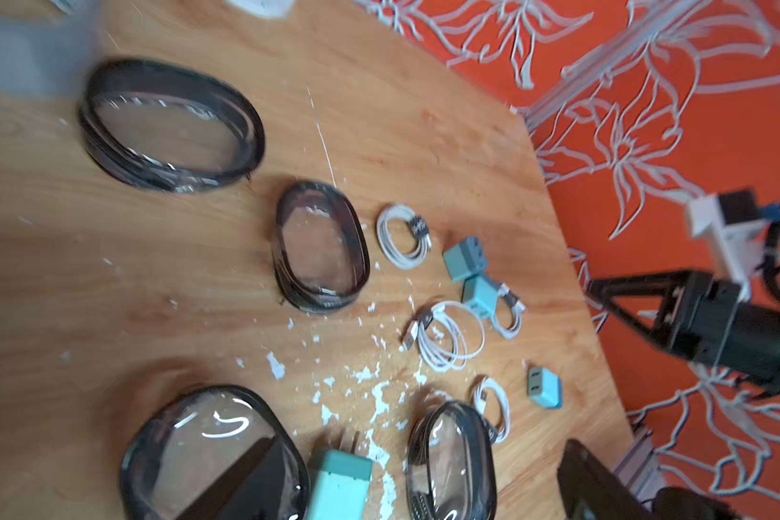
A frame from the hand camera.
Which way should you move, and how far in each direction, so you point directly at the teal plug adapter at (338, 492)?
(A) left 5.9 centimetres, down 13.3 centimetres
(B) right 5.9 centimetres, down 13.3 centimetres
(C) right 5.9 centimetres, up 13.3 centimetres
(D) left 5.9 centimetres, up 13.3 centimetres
A

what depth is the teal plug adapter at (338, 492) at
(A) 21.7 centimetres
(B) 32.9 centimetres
A

